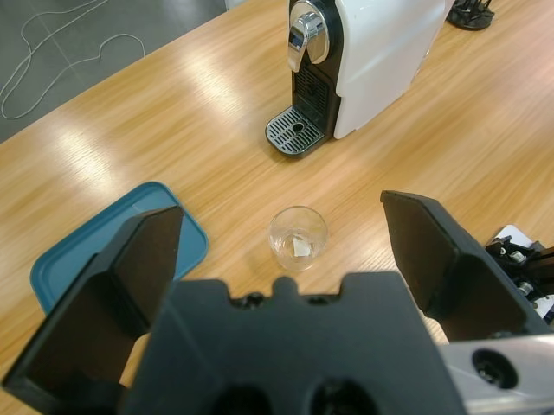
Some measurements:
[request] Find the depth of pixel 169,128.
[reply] 46.7 centimeters
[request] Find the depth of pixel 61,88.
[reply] 153.8 centimeters
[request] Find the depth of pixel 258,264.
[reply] 37.8 centimeters
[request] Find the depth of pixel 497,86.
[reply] 47.3 centimeters
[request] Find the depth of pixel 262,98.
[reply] 48.2 centimeters
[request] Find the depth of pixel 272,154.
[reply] 44.1 centimeters
